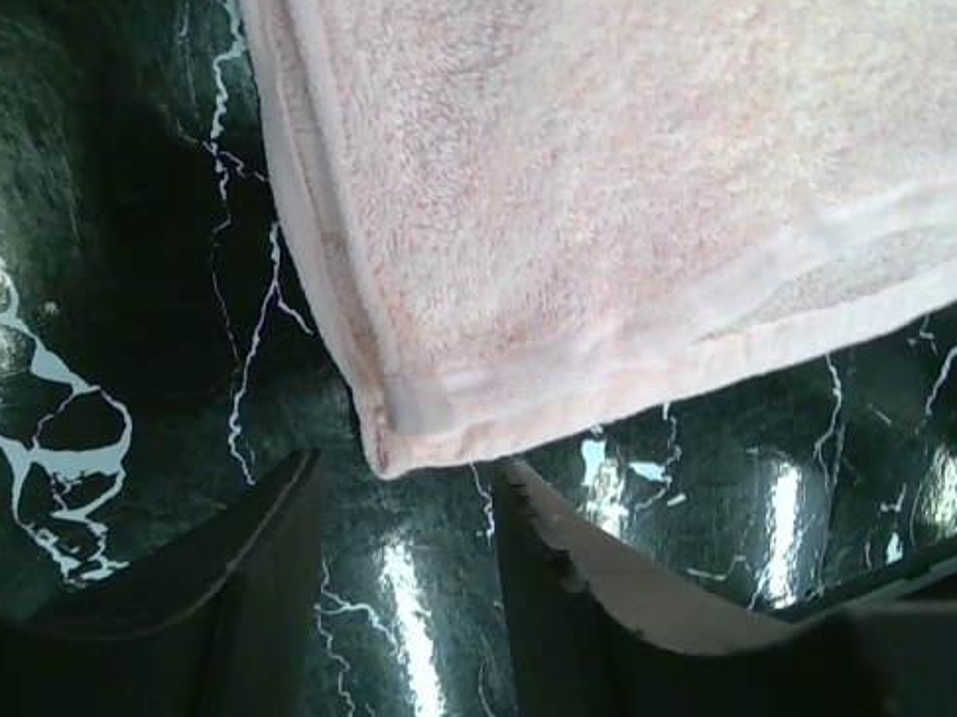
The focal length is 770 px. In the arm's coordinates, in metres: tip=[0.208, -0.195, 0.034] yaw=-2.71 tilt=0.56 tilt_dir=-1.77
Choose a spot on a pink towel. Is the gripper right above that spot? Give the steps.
Pink towel: pixel (615, 156)
Spot straight below the gripper: (368, 419)
Offset right in the picture ~ 0.052 m
Offset up in the picture ~ 0.056 m
Picture right, in the arm's axes = (cos(yaw), sin(yaw)) = (cos(-2.71), sin(-2.71)) = (-0.908, -0.418)
Picture up, in the arm's axes = (-sin(yaw), cos(yaw)) = (0.418, -0.908)
Move = offset right * picture right + offset up * picture up = 0.052 * (-0.908, -0.418) + 0.056 * (0.418, -0.908) = (-0.024, -0.073) m
Goal = tip + move = (0.208, -0.195) + (-0.024, -0.073) = (0.184, -0.268) m
Length of the move = sqrt((-0.024)**2 + (-0.073)**2) = 0.077 m
Lined up (within 0.02 m)? 0.077 >= 0.02, so no
